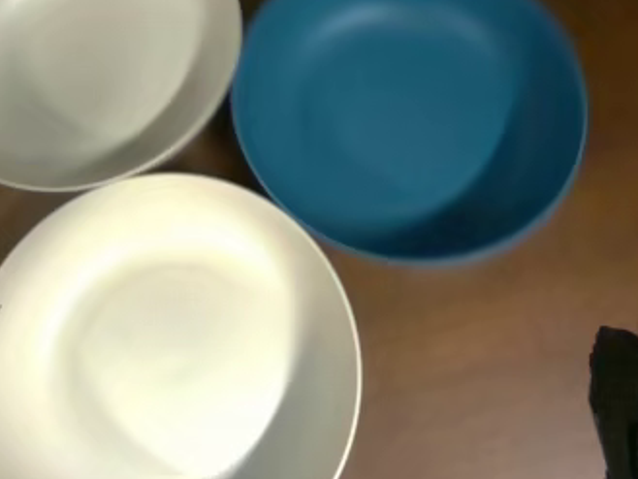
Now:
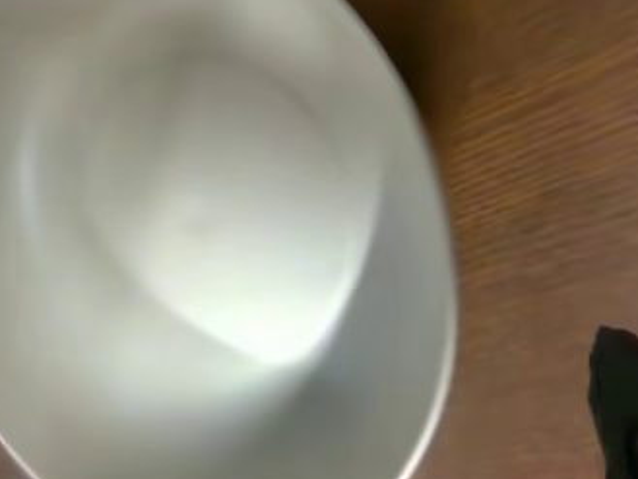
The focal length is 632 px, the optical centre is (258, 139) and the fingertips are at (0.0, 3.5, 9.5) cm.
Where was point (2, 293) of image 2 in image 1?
[7, 392]
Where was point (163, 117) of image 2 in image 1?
[164, 303]
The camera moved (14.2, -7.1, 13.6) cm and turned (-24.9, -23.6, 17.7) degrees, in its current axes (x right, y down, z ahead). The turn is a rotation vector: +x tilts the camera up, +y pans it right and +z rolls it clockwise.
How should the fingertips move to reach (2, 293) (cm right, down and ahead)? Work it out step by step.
In image 1: (7, 392)
Lens distortion: small
Corrected for the turn = (7, 392) rotated by (24.9, 23.6, -17.7) degrees = (324, 118)
Disparity in x = 324 - 2 = 322 px
Pixels from centre = 324 - 258 = 66 px
Depth = (focal length × move right - pixels from centre × move ahead) / disparity = (632 × 14.2 - 66 × 13.6) / 322 = (8974.4 - 897.6) / 322 = 8076.8 / 322 = 25.1 cm
Right of the camera = (x - centre x) × depth / focal length = (2 - 258) × 25.1 / 632 = -10.2 cm
Down from the camera = (y - centre y) × depth / focal length = (293 - 139) × 25.1 / 632 = 6.1 cm
Offset = (right, down, depth) - fingertips = (-10.2, 6.1, 25.1) - (0.0, 3.5, 9.5) = (-10.2, 2.6, 15.6) cm
If I closed now, would that point be between the fingertips? no
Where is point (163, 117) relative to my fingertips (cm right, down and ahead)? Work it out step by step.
In image 1: (164, 303)
Lens distortion: small
Corrected for the turn = (164, 303) rotated by (24.9, 23.6, -17.7) degrees = (440, 4)
Disparity in x = 440 - 163 = 277 px
Pixels from centre = 440 - 258 = 182 px
Depth = (focal length × move right - pixels from centre × move ahead) / disparity = (632 × 14.2 - 182 × 13.6) / 277 = (8974.4 - 2475.2) / 277 = 6499.2 / 277 = 23.5 cm
Right of the camera = (x - centre x) × depth / focal length = (163 - 258) × 23.5 / 632 = -3.5 cm
Down from the camera = (y - centre y) × depth / focal length = (117 - 139) × 23.5 / 632 = -0.8 cm
Offset = (right, down, depth) - fingertips = (-3.5, -0.8, 23.5) - (0.0, 3.5, 9.5) = (-3.5, -4.3, 14.0) cm
If I closed now, would that point be between the fingertips? no
